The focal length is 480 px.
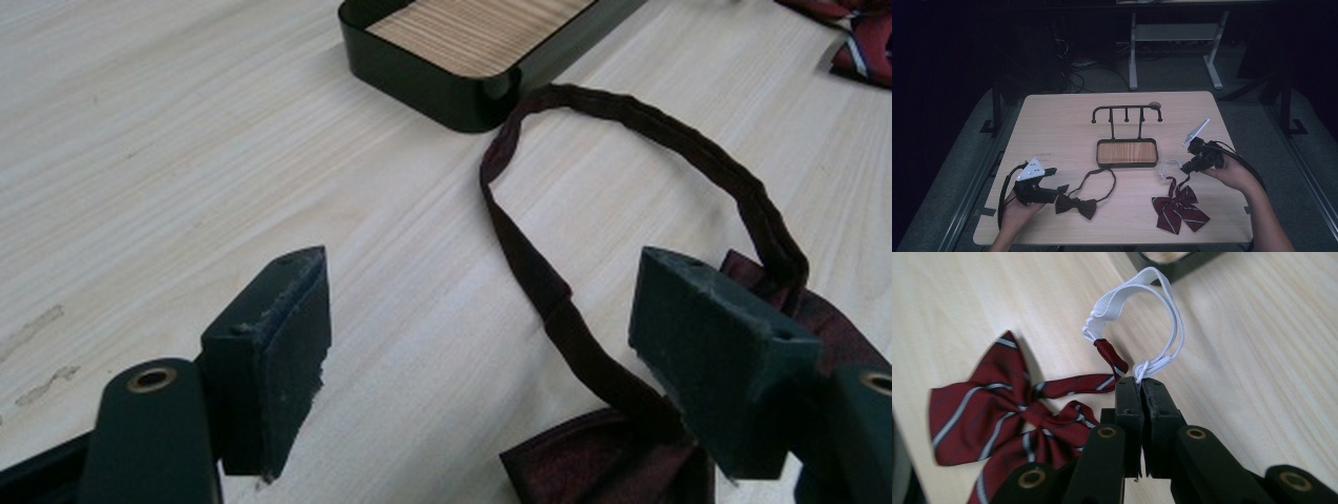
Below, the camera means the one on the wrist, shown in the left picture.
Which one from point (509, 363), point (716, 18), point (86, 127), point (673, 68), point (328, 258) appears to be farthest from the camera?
point (716, 18)

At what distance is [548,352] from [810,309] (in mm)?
85

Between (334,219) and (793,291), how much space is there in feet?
0.534

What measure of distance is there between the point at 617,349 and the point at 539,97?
12.9cm

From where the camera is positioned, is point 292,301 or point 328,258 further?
point 328,258

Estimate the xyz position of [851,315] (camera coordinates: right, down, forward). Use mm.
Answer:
(147, 23, 172)

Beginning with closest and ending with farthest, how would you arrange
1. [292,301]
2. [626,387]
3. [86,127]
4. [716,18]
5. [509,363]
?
[292,301] → [626,387] → [509,363] → [86,127] → [716,18]

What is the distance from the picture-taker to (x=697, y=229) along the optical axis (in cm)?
19.3

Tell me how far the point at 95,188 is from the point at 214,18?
0.453 feet

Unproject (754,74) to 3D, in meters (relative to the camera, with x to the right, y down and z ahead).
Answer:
(0.166, -0.096, 0.255)

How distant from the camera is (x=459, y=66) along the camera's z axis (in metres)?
0.240

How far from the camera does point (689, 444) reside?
0.131m

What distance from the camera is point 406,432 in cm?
14.6

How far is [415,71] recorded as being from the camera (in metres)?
0.214

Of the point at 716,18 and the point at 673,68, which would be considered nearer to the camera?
the point at 673,68

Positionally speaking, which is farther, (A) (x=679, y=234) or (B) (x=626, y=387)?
(A) (x=679, y=234)

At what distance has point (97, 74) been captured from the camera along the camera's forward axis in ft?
0.810

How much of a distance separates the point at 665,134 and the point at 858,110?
112 mm

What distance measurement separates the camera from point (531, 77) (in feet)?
0.732

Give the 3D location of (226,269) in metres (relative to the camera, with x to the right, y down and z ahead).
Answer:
(-0.084, 0.007, 0.179)

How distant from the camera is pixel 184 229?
18.9 centimetres

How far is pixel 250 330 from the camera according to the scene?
6.7 centimetres

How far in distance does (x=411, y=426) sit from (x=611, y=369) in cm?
6.3
